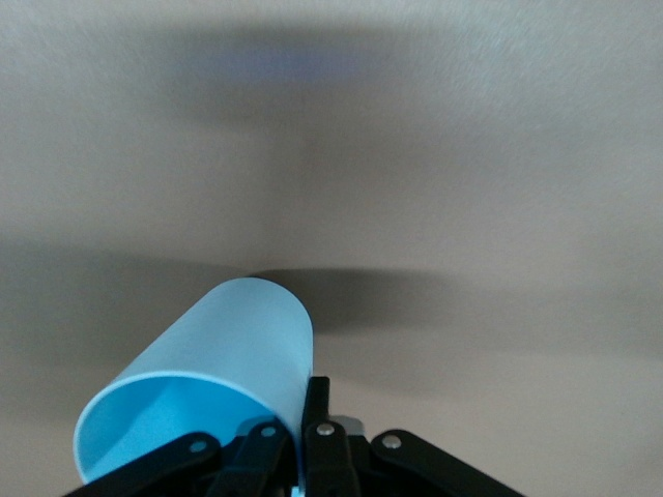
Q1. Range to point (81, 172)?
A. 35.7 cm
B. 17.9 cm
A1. B. 17.9 cm

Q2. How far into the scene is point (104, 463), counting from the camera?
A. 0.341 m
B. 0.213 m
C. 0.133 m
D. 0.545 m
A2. C. 0.133 m

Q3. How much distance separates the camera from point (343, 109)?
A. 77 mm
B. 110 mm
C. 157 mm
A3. C. 157 mm

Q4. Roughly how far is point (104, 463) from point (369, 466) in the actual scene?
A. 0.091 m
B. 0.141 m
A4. A. 0.091 m

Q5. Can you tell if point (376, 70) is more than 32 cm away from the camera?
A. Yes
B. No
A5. B. No

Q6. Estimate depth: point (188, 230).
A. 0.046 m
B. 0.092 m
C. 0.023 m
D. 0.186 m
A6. D. 0.186 m

